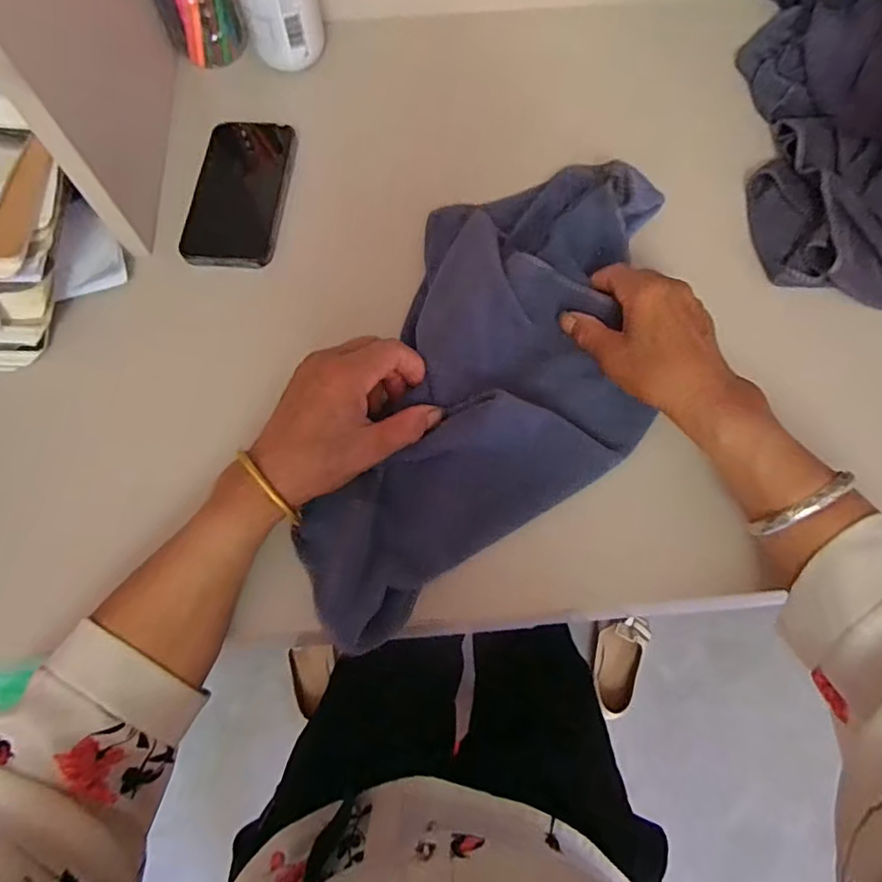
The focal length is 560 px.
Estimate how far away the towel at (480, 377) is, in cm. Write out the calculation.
Edges: (582, 165), (370, 650)
Actual span ≈ 36.6 cm
Apparent span = √((582 − 370)² + (650 − 165)²) = 529 px
Depth = focal length × actual span / apparent span = 560 × 36.6 / 529 = 38.7 cm
